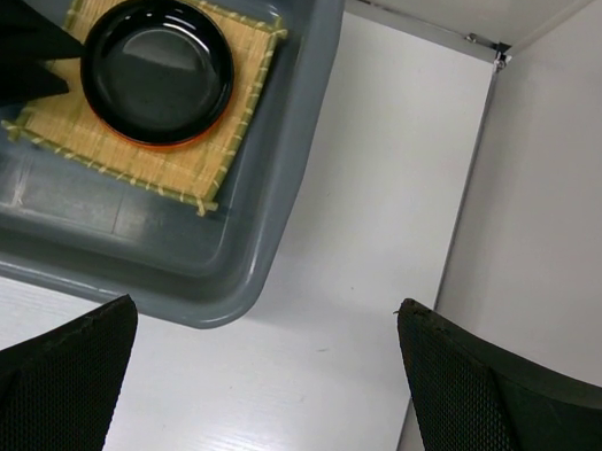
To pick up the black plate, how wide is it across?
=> Approx. 152 mm.
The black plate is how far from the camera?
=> Approx. 464 mm.
